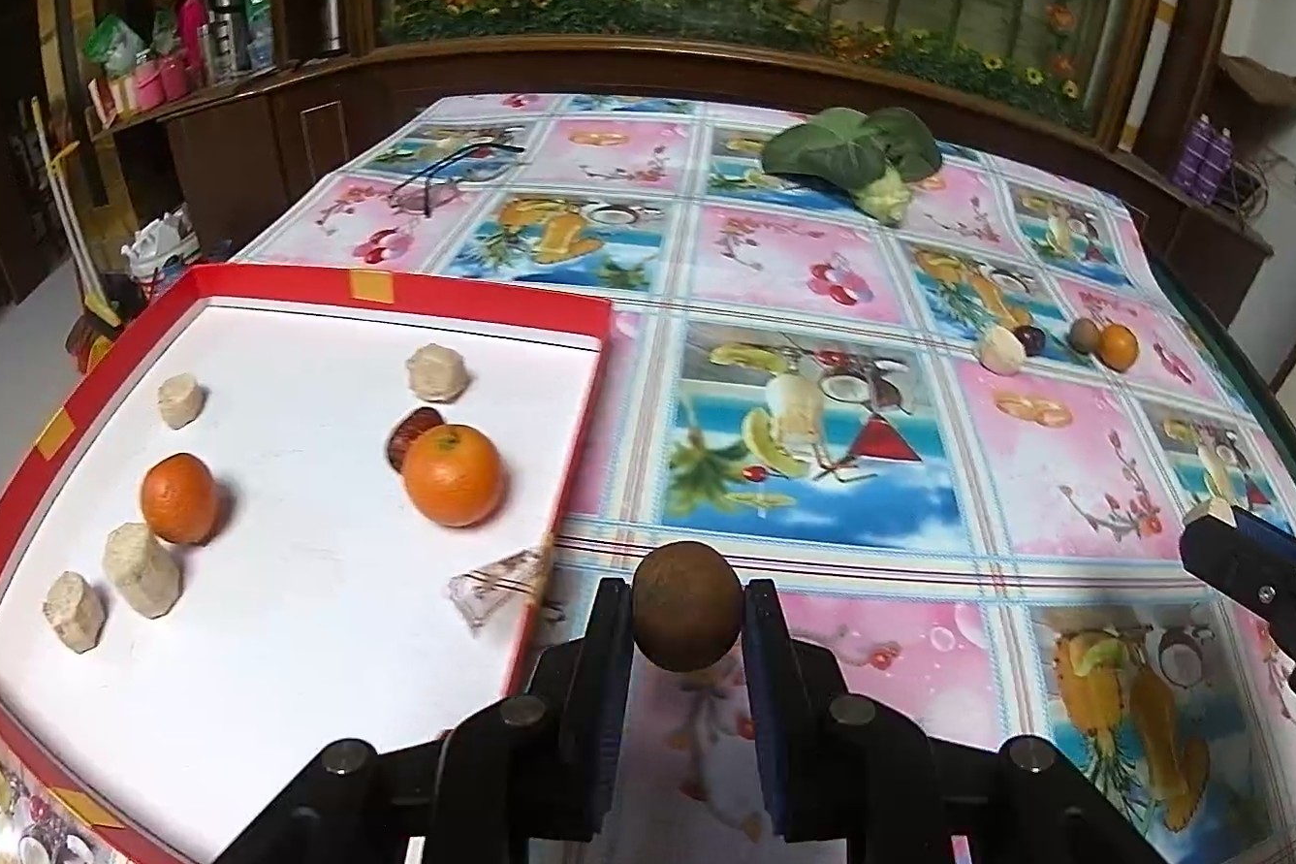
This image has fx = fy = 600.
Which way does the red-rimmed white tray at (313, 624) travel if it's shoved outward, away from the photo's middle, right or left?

left

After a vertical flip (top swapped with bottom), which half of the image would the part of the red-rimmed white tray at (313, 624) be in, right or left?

left

